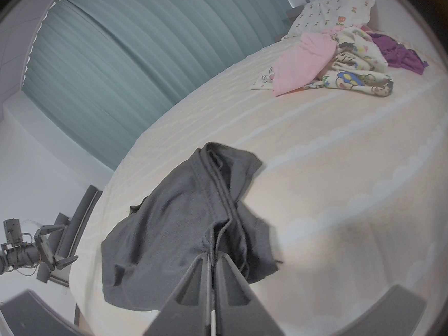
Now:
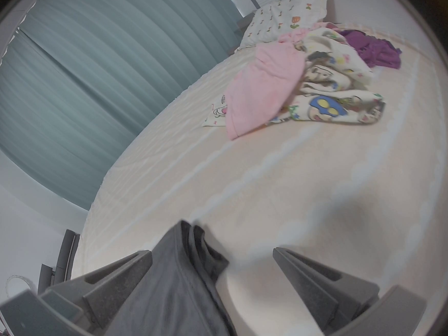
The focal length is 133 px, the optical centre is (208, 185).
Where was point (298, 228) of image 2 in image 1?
[324, 140]
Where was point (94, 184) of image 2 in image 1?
[125, 147]
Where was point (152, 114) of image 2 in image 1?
[193, 87]
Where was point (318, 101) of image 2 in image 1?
[344, 75]
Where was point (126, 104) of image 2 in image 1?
[168, 75]
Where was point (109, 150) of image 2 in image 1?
[145, 116]
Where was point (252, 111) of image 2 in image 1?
[295, 76]
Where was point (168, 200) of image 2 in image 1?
[214, 136]
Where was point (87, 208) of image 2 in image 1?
[116, 166]
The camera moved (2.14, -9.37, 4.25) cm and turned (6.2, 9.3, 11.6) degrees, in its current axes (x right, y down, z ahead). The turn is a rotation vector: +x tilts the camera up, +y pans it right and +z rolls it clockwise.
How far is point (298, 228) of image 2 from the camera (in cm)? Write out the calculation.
Match in image 1: (324, 140)
Lens distortion: too large to triangulate
Depth by eye ~ 9.5 cm
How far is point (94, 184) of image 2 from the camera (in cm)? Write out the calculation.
Match in image 1: (125, 147)
Lens distortion: too large to triangulate
Depth by eye ~ 156.6 cm
